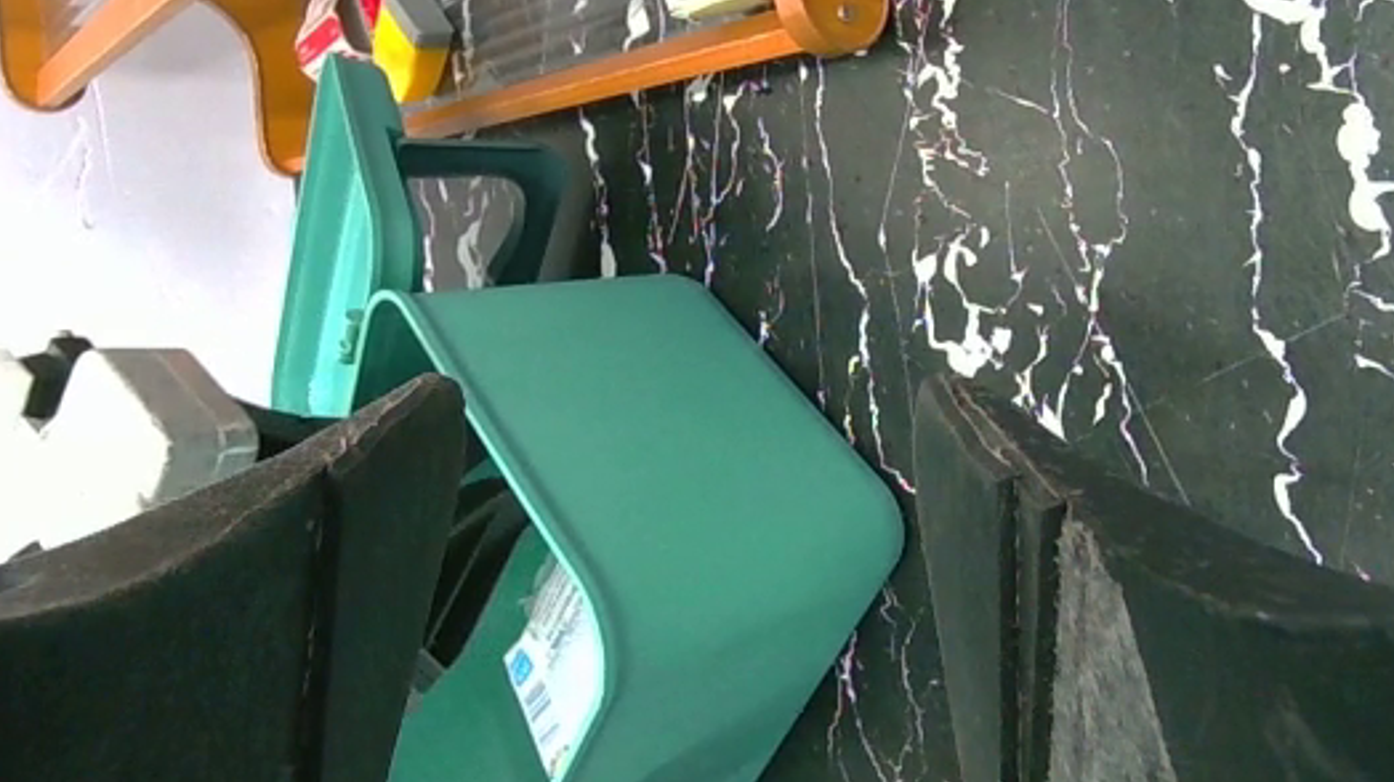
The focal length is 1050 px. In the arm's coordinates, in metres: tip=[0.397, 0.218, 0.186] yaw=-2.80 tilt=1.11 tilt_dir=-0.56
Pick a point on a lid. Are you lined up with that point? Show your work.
Lid: at (336, 206)
Where the gripper would land if it went straight down: (1227, 303)
Offset right in the picture ≈ -0.387 m
Offset up in the picture ≈ 0.016 m
Picture right, in the arm's axes = (cos(yaw), sin(yaw)) = (cos(-2.80), sin(-2.80)) = (-0.942, -0.335)
Picture up, in the arm's axes = (-sin(yaw), cos(yaw)) = (0.335, -0.942)
Move = offset right × picture right + offset up × picture up = -0.387 × (-0.942, -0.335) + 0.016 × (0.335, -0.942) = (0.370, 0.115) m
Target = tip + move = (0.397, 0.218) + (0.370, 0.115) = (0.767, 0.333) m
Distance to move = √(0.370² + 0.115²) = 0.387 m
Lined up (within 0.02 m)? 0.387 ≥ 0.02, so no
